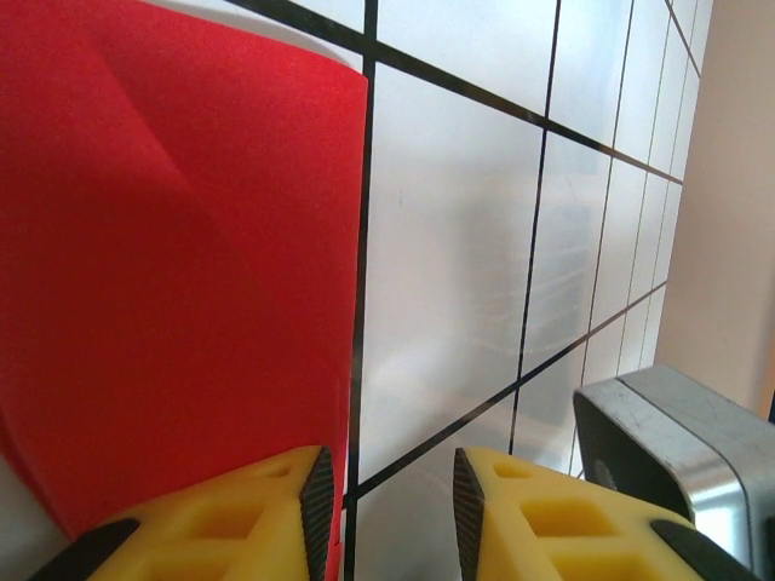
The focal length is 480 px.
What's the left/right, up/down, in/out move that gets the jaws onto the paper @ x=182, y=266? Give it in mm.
left: 31 millimetres, up: 45 millimetres, back: 6 millimetres
